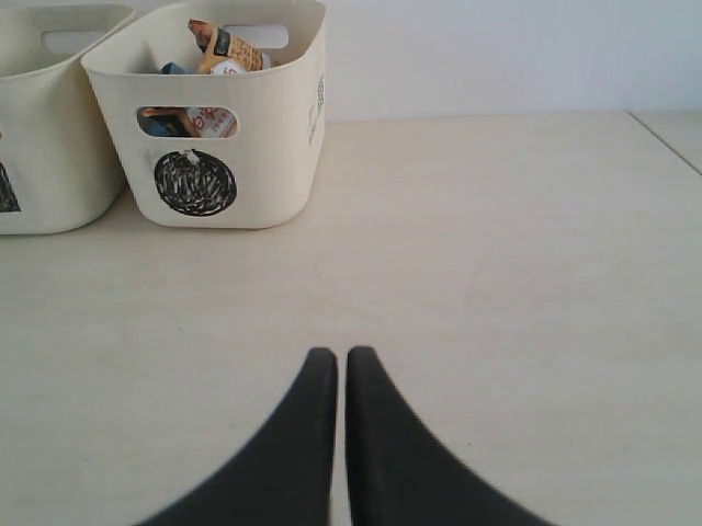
Operator: How far from the camera would you say pixel (321, 152) is? Roughly is fine.
Robot: About 60 centimetres
Operator: What is the Euclidean distance between the circle bin seen at (195, 182) and pixel (611, 162)? Roughly is fine. Not visible? Then just say "skip".
Robot: About 42 centimetres
